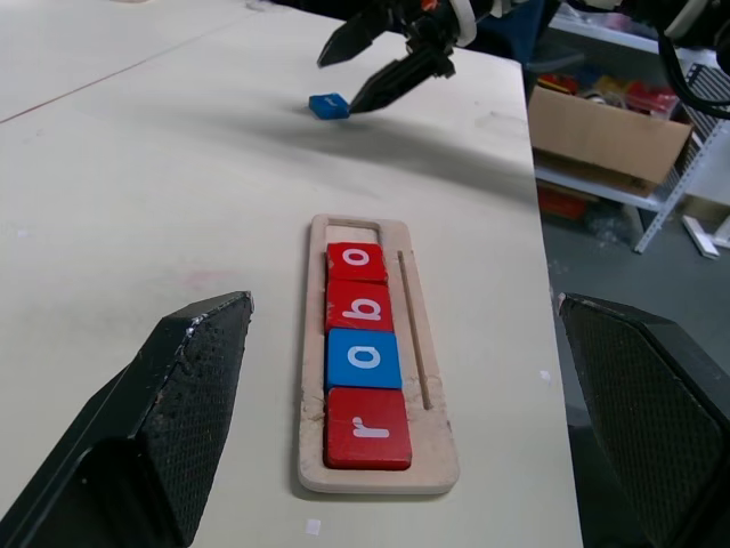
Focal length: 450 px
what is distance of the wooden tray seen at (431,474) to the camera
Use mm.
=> 174 millimeters
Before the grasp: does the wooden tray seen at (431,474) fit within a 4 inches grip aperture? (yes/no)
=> Yes
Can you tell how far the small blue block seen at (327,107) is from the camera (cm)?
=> 41 centimeters
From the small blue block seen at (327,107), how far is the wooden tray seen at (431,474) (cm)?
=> 34 centimeters
